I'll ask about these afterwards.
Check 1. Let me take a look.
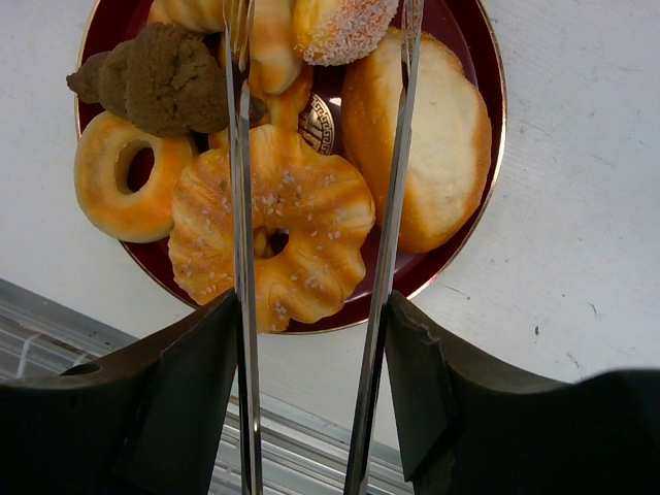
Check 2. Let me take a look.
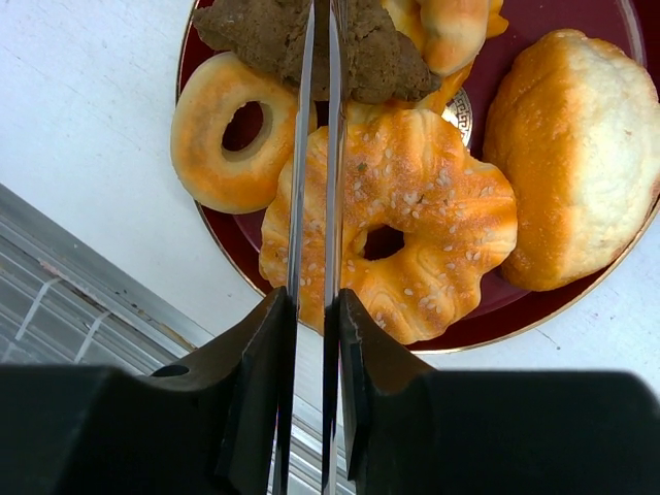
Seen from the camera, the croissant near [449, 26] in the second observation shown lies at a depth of 197 millimetres.
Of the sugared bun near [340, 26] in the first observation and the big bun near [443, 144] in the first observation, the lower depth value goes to the sugared bun.
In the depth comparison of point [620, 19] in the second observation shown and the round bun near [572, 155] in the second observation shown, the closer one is the round bun near [572, 155] in the second observation shown.
